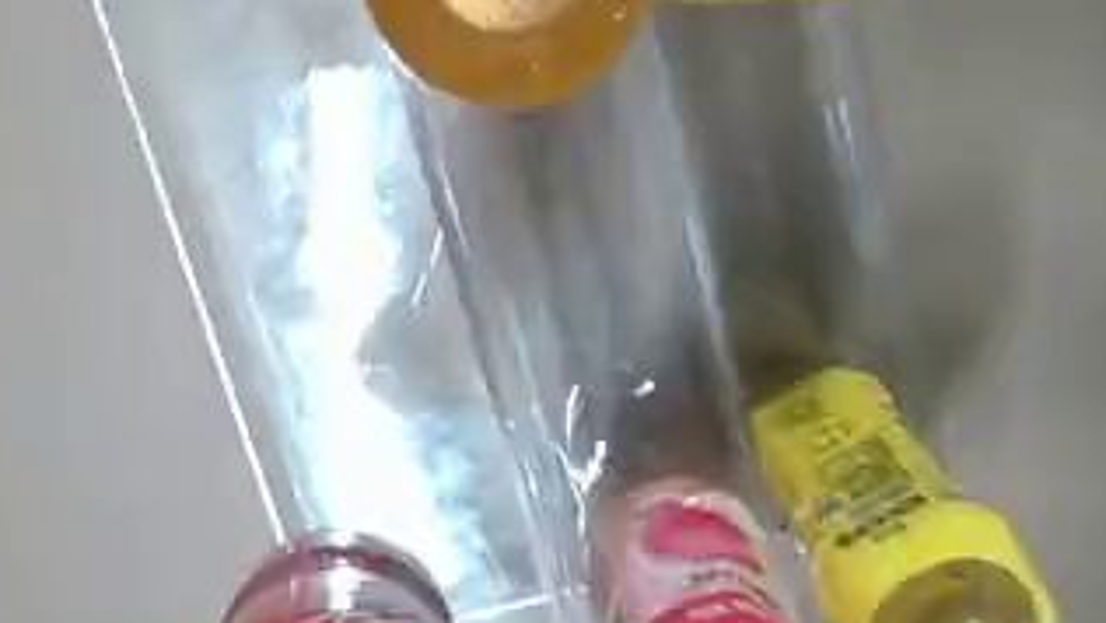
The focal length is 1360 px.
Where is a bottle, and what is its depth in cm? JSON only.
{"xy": [936, 596], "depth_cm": 39.2}
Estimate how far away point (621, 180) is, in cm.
54.4
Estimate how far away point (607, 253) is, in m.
0.553
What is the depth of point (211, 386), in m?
0.585
